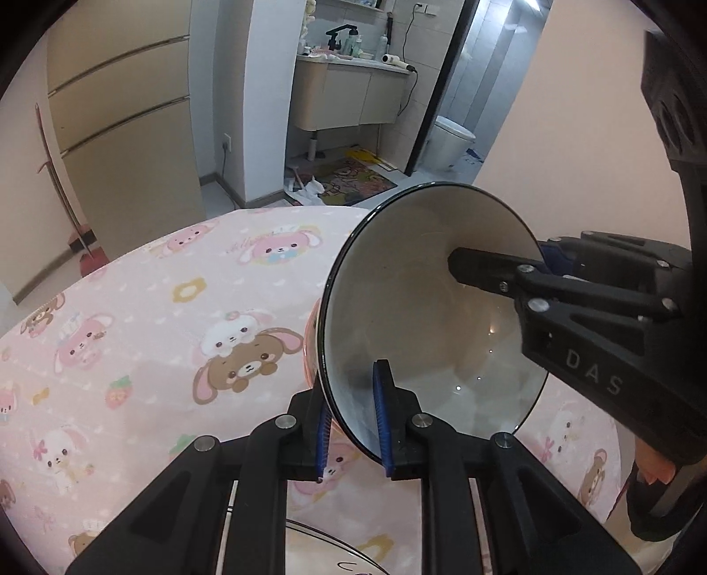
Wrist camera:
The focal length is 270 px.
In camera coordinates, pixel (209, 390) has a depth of 18 centimetres.
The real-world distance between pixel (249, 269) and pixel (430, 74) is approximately 184 centimetres.
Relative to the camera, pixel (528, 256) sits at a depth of 11 centimetres.
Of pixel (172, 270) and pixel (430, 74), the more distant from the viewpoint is pixel (430, 74).
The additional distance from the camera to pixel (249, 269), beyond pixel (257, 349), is 4 centimetres.
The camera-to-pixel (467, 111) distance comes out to 238 centimetres.
